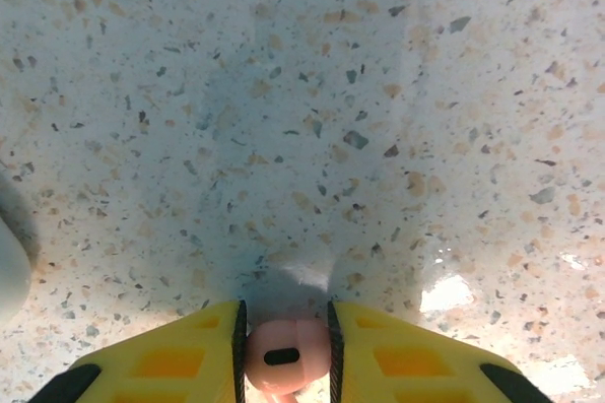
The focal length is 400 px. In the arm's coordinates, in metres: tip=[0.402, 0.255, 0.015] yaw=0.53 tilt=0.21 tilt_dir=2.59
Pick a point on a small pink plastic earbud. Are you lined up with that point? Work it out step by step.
Small pink plastic earbud: pixel (287, 351)
Going straight down, the gripper lands at: (287, 323)
Gap right in the picture ≈ 0.001 m
Gap up in the picture ≈ 0.000 m
Picture right, in the arm's axes = (cos(yaw), sin(yaw)) = (cos(0.53), sin(0.53)) = (0.863, 0.506)
Picture up, in the arm's axes = (-sin(yaw), cos(yaw)) = (-0.506, 0.863)
Move = gap right × picture right + gap up × picture up = 0.001 × (0.863, 0.506) + 0.000 × (-0.506, 0.863) = (0.001, 0.001) m
Target = tip + move = (0.402, 0.255) + (0.001, 0.001) = (0.403, 0.256) m
Distance to move = √(0.001² + 0.001²) = 0.001 m
Lined up (within 0.02 m)? 0.001 < 0.02, so yes
